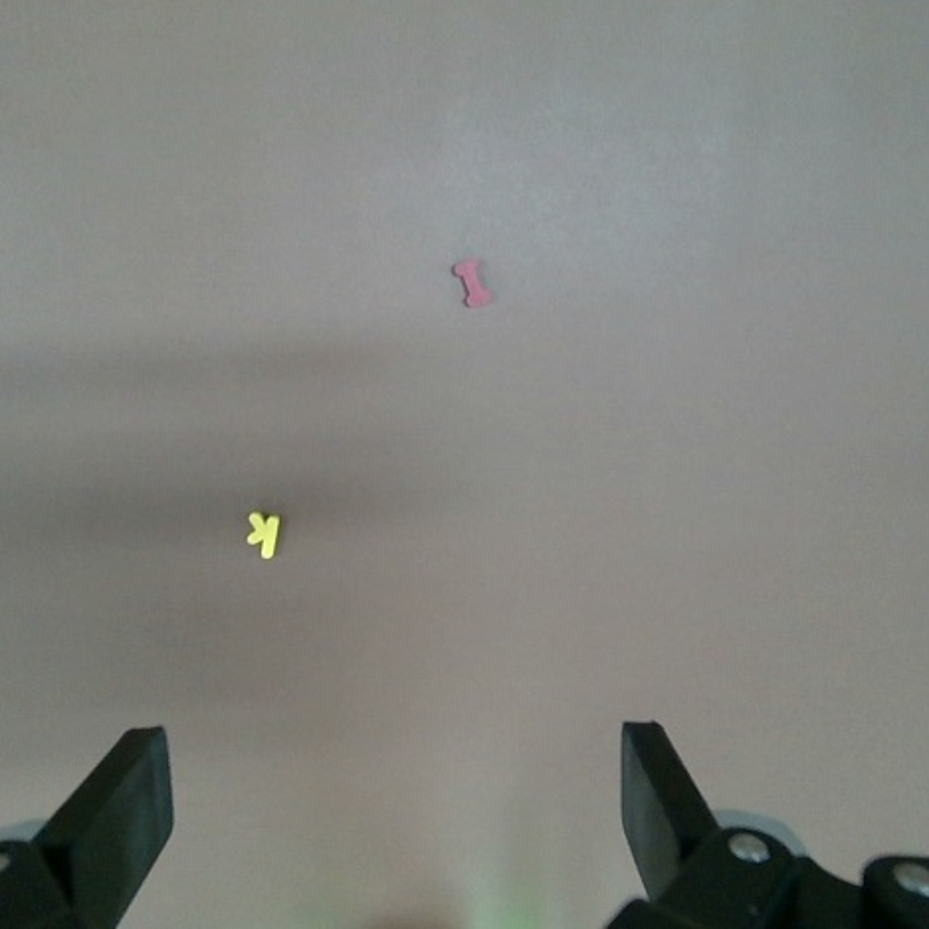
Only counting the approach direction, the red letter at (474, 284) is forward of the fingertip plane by 0.399 m.
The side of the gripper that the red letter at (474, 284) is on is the right.
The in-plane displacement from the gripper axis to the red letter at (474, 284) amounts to 0.033 m to the right and 0.137 m up.
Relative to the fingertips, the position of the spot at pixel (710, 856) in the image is lower.
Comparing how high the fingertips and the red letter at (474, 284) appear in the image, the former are lower.
